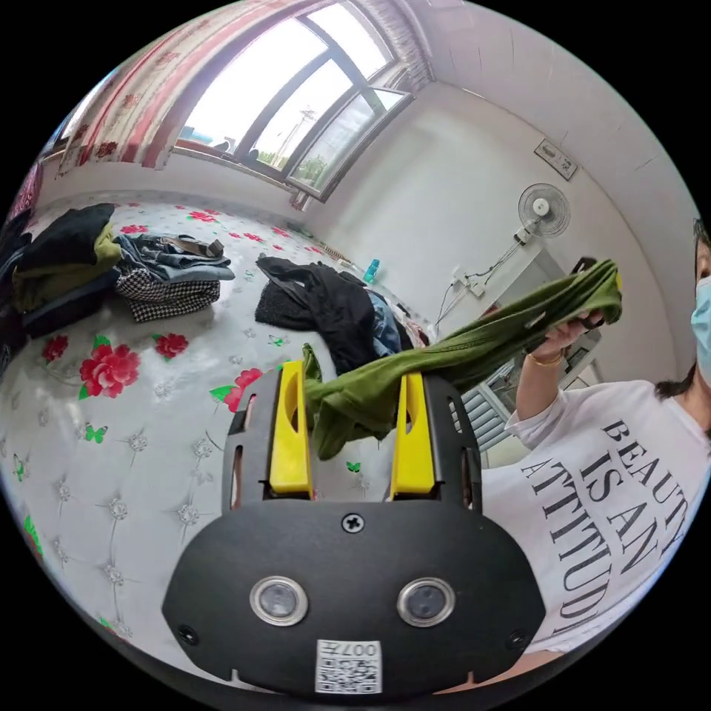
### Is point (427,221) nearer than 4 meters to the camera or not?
yes

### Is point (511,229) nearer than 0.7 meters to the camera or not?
no

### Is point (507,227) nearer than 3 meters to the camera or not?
yes

